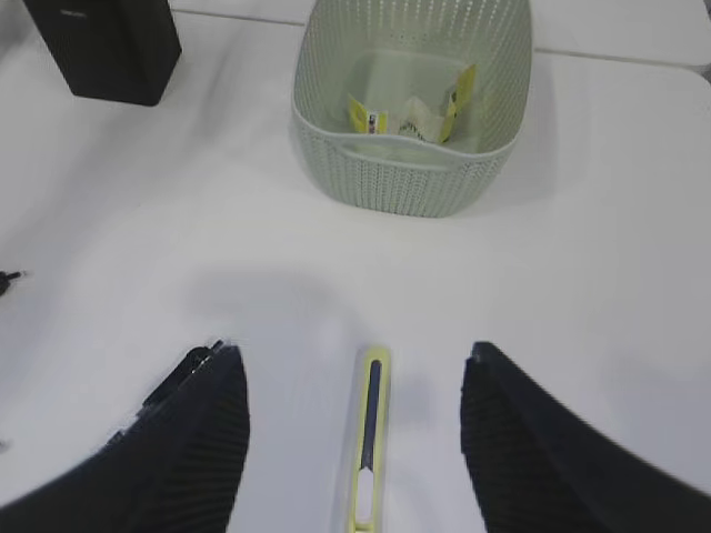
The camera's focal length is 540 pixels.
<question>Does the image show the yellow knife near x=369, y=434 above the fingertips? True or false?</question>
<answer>false</answer>
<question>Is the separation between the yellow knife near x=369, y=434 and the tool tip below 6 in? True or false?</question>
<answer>false</answer>
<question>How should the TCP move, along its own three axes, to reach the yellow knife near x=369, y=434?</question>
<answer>right 1.2 cm, then down 15.9 cm, then forward 14.4 cm</answer>
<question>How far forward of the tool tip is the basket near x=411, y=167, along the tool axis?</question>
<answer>22.6 cm</answer>
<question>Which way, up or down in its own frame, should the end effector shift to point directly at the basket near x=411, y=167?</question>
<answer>down</answer>
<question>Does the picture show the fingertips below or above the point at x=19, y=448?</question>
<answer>above</answer>
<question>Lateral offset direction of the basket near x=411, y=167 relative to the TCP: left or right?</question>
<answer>right</answer>
